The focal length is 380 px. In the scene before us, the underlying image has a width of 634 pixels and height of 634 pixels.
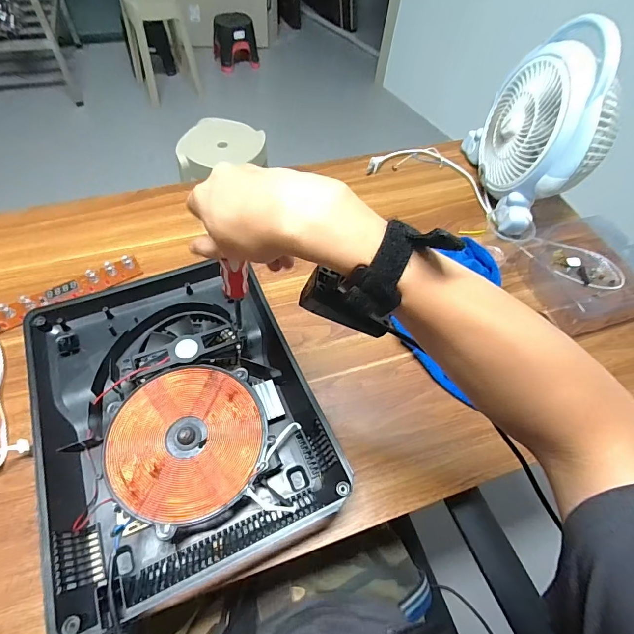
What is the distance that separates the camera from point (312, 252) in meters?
0.236

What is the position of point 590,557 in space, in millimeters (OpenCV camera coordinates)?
(154, 135, 216)

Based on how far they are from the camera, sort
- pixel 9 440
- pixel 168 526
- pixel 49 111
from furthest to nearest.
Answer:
pixel 49 111
pixel 9 440
pixel 168 526

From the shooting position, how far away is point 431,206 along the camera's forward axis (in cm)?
70.6

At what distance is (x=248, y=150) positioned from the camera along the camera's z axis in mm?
1237

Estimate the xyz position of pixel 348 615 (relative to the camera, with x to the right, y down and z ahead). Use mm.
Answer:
(38, 358, 457)

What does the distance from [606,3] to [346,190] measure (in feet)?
5.747

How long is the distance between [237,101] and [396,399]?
8.401 ft

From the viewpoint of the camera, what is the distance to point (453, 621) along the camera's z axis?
603mm

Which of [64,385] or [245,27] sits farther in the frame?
[245,27]

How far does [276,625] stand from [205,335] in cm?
35.2

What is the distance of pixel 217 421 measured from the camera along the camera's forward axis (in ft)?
1.301

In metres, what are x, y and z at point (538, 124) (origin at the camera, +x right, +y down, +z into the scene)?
(0.336, -0.292, 0.588)

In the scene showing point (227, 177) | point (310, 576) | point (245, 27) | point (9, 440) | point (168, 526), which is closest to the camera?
point (227, 177)

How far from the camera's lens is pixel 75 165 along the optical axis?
218.3 cm

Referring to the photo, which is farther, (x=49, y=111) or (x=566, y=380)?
(x=49, y=111)

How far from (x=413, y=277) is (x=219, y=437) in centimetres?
26.5

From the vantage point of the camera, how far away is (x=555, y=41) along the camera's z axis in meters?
0.601

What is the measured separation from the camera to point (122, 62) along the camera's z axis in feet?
6.782

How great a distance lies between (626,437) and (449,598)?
53.5cm

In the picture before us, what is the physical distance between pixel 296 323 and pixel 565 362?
0.346 metres

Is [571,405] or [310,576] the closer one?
[571,405]

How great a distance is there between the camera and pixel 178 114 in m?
2.273
